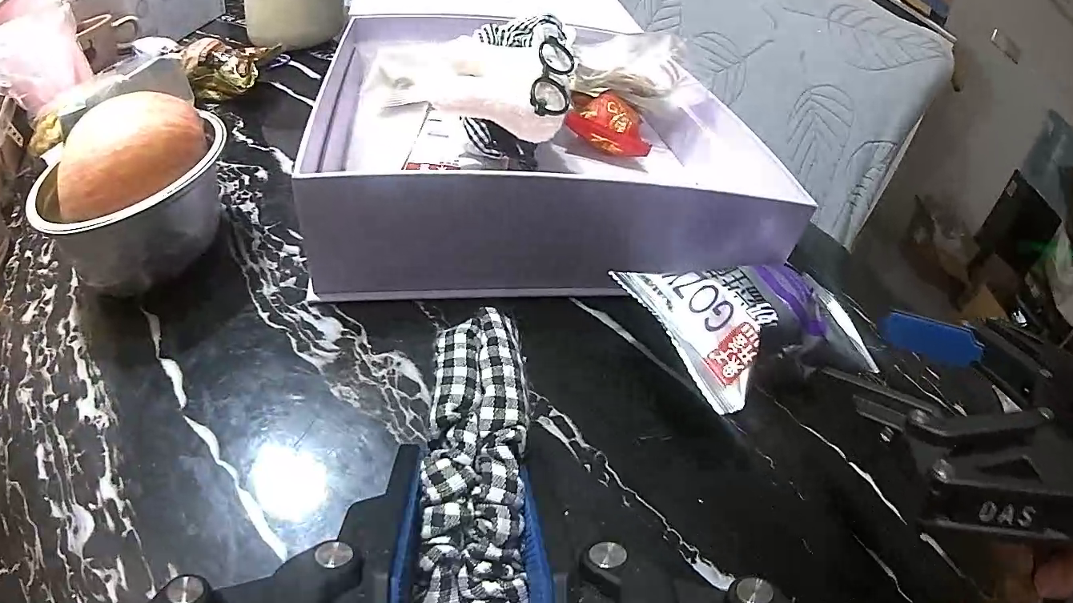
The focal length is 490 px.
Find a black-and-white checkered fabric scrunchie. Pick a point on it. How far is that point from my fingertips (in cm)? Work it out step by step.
Where the fingertips would meet: pixel (463, 461), depth ~ 13.1 cm
Black-and-white checkered fabric scrunchie: pixel (473, 588), depth ~ 9.2 cm
Ahead = object depth - fingertip depth = 9.2 - 13.1 = -3.9 cm
Right of the fingertips ~ 0.2 cm
Down from the fingertips ~ 1.8 cm
Straight-line distance = sqrt(ahead**2 + right**2 + down**2) = sqrt((-3.9)**2 + 0.2**2 + 1.8**2) = 4.3 cm
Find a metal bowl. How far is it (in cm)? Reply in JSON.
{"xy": [135, 249], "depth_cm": 15.9}
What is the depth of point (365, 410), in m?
0.164
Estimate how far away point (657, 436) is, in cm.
16.6
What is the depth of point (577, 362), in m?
0.184
